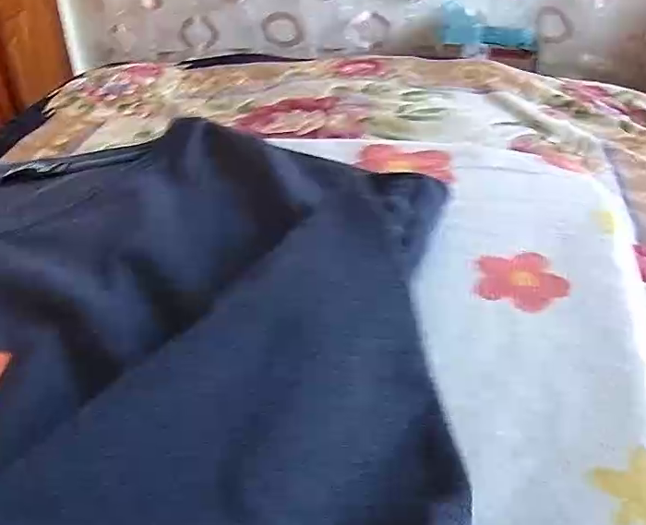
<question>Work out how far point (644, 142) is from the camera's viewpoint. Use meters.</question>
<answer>0.888 m</answer>
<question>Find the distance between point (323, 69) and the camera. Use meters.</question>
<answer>1.231 m</answer>
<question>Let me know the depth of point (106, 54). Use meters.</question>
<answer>2.004 m</answer>
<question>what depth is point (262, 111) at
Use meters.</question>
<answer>1.057 m</answer>
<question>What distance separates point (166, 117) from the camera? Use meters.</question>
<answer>1.098 m</answer>
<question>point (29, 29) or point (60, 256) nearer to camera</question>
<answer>Point (60, 256)</answer>
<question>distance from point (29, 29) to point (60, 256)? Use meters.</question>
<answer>2.016 m</answer>
